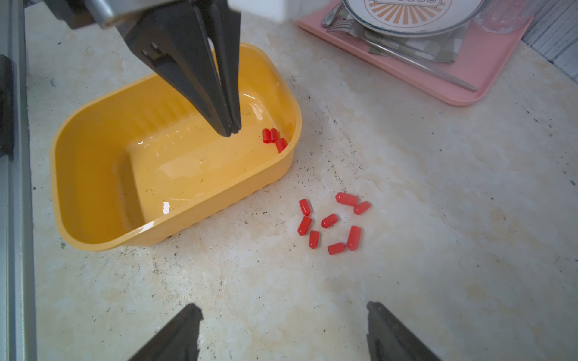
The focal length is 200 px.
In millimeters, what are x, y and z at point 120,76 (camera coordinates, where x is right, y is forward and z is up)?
(-263, 323, 170)

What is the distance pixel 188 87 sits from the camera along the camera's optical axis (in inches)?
5.42

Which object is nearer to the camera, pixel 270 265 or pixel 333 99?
pixel 270 265

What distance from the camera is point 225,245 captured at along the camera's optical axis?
0.229 meters

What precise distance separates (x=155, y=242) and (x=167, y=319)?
0.076m

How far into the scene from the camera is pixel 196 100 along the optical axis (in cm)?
14.0

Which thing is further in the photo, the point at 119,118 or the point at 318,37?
the point at 318,37

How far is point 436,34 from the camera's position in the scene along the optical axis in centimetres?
25.9

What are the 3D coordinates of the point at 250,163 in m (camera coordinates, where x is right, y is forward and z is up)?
(-0.044, 0.255, 0.030)

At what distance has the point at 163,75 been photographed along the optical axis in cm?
13.2

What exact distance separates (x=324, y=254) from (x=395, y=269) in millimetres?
74

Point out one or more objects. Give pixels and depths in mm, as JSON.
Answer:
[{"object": "pink tray", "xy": [469, 78], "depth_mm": 271}]

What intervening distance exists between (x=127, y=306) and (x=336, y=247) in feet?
0.759

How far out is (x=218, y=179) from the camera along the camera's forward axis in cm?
25.1

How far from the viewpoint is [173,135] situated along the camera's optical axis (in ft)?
0.907

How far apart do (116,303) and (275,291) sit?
0.174 m

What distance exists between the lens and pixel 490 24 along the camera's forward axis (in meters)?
0.289

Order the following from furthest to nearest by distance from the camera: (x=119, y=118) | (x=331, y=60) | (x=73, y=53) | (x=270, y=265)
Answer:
1. (x=73, y=53)
2. (x=331, y=60)
3. (x=119, y=118)
4. (x=270, y=265)
